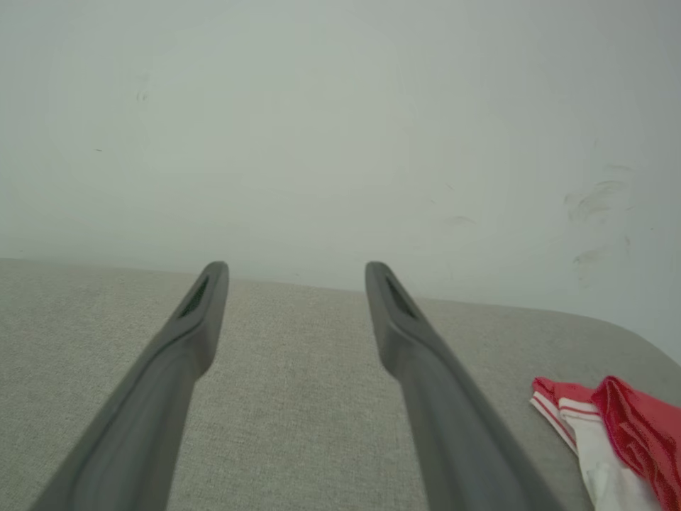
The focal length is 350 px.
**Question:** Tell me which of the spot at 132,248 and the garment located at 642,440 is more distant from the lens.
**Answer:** I think the spot at 132,248.

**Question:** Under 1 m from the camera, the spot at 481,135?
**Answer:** Yes

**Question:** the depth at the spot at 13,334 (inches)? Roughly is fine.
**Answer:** 13 in or so.

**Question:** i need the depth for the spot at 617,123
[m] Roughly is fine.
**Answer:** The camera is 0.53 m from the spot at 617,123.

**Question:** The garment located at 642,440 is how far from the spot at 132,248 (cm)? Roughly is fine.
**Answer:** About 77 cm.

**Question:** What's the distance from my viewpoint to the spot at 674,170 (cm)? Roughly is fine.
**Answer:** Depth: 55 cm.

